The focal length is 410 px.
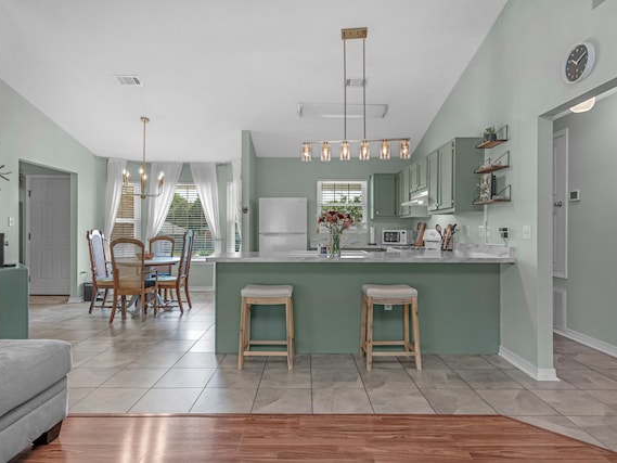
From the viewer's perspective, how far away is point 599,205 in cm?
391

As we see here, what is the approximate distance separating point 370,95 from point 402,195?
176cm

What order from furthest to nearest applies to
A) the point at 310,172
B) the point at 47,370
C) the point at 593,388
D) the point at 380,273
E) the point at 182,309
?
1. the point at 310,172
2. the point at 182,309
3. the point at 380,273
4. the point at 593,388
5. the point at 47,370

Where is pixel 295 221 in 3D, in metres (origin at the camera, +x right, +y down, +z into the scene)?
(-0.20, -0.15, 6.27)

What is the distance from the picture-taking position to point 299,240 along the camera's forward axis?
6272mm

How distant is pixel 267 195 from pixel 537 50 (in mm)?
4634

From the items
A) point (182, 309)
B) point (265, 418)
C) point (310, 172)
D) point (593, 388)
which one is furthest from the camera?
point (310, 172)

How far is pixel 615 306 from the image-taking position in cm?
372

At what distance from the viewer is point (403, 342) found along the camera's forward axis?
3465 millimetres

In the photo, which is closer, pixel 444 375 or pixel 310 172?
pixel 444 375

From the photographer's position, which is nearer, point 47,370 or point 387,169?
point 47,370

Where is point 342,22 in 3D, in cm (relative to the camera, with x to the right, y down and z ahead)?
(31, -193, 379)

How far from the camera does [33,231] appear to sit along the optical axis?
22.7ft

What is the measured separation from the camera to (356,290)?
3.72m

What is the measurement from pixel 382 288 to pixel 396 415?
106cm

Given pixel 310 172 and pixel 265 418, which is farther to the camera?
pixel 310 172

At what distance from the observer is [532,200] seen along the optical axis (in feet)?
10.5

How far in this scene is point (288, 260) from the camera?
3506mm

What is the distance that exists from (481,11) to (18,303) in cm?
487

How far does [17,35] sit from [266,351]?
3.87m

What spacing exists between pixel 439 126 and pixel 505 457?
14.1 ft

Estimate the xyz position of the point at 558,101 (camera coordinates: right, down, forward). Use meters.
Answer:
(1.74, -0.90, 2.86)

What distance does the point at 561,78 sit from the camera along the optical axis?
2851 mm
